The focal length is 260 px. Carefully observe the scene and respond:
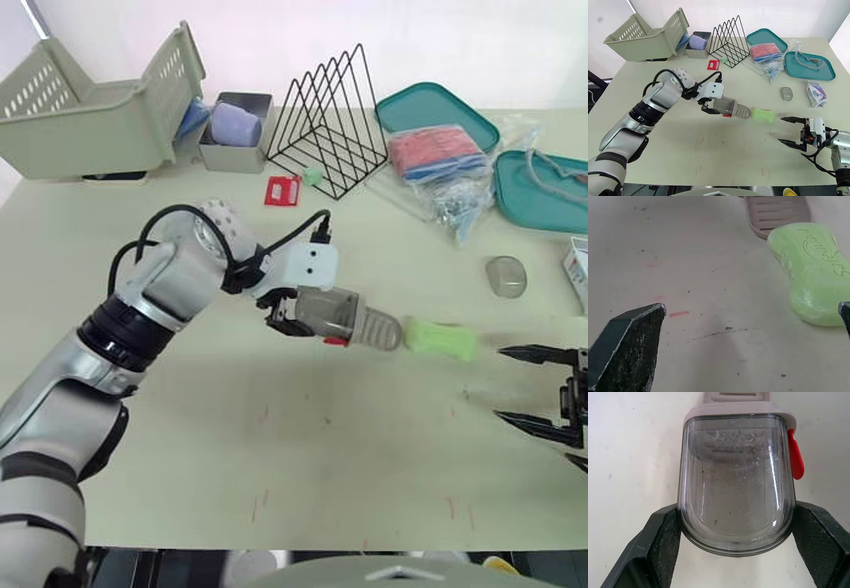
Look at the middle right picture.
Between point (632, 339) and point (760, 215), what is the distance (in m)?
0.182

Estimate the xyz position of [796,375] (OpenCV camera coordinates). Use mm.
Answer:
(39, 41, 126)

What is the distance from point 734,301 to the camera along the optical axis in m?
0.167

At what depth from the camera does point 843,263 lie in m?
0.153

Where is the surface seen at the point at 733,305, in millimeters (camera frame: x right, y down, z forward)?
(9, 7, 164)

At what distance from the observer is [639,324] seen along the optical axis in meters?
0.078

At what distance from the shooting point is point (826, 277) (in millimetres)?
143

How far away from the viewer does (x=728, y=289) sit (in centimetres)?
17.5

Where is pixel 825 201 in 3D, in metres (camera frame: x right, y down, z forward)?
(0.121, -0.106, 0.286)

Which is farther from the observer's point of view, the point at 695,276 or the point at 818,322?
the point at 695,276

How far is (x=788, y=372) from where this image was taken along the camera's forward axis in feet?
0.418

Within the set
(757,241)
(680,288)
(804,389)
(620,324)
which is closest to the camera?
(620,324)

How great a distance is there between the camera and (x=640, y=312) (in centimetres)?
8.4

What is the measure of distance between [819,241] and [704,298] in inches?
3.37

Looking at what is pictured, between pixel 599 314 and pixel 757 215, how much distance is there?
0.150 meters

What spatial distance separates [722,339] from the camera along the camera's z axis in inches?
5.65

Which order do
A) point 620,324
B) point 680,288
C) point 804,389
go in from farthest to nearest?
point 680,288
point 804,389
point 620,324

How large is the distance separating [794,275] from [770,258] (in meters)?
0.055

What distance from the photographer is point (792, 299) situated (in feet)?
0.489

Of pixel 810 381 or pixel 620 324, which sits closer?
pixel 620 324

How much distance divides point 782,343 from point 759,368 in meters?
0.022

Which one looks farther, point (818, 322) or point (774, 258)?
point (774, 258)

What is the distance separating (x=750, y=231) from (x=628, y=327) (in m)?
0.194
